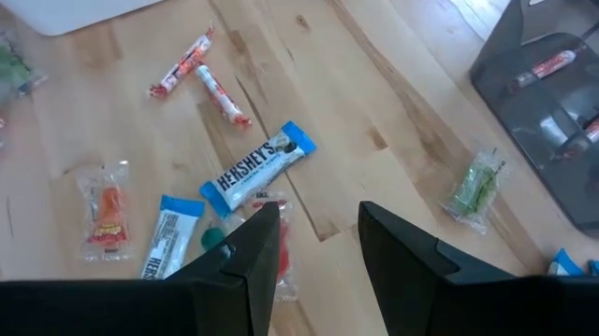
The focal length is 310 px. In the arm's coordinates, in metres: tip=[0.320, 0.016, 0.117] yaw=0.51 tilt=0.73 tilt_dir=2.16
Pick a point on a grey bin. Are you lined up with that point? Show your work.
Grey bin: at (553, 103)
Going straight down, the gripper lands at: (323, 251)
Error right in the picture: about 0.159 m
Error up in the picture: about 0.094 m
Picture right, in the arm's axes = (cos(yaw), sin(yaw)) = (cos(0.51), sin(0.51)) = (0.873, 0.488)
Picture up, in the arm's axes = (-sin(yaw), cos(yaw)) = (-0.488, 0.873)
Move = error right * picture right + error up * picture up = 0.159 * (0.873, 0.488) + 0.094 * (-0.488, 0.873) = (0.093, 0.160) m
New position = tip + move = (0.320, 0.016) + (0.093, 0.160) = (0.413, 0.176) m
Distance to move = sqrt(0.093^2 + 0.160^2) = 0.185 m
Lined up (within 0.02 m)? 0.185 >= 0.02, so no
